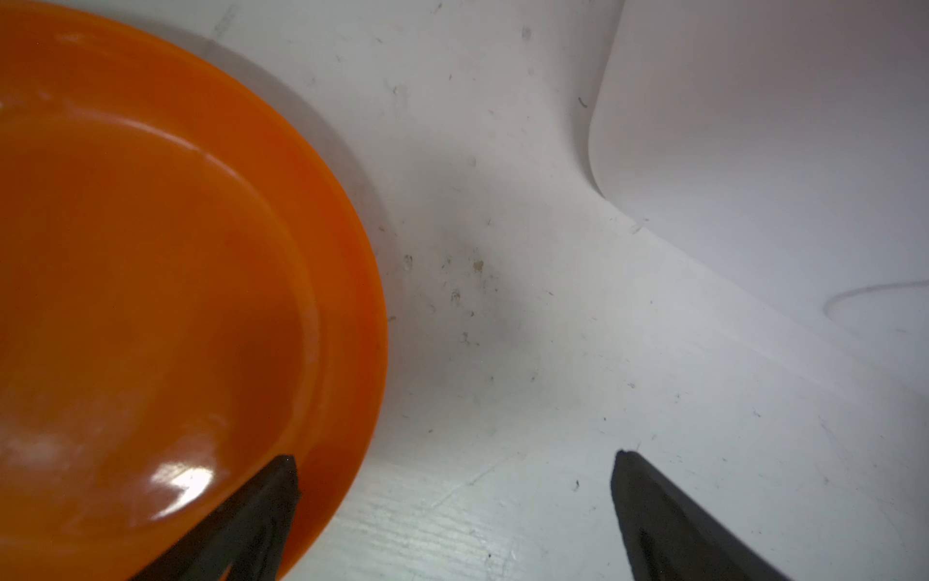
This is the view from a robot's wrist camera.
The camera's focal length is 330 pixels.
distance left right from fingers to the orange plate located at (150,276)? Measure in millimetres. A rough figure will do. Answer in JSON. Use signs: + is right.
Answer:
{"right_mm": -83}
I need the approach-axis distance from the fingertips to the orange plate located at (150,276). Measure in millimetres. A rough figure will do. Answer in JSON.
Answer:
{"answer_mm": 17}
